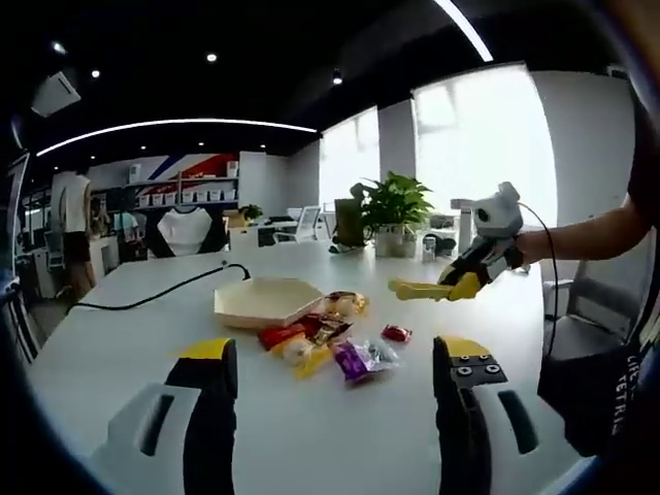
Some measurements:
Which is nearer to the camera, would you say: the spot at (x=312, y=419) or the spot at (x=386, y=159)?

spot at (x=312, y=419)

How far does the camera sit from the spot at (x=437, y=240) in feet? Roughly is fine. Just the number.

3

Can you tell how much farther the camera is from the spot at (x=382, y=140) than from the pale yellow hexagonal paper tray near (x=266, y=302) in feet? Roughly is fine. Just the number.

8

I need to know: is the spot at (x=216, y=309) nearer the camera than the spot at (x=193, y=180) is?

yes

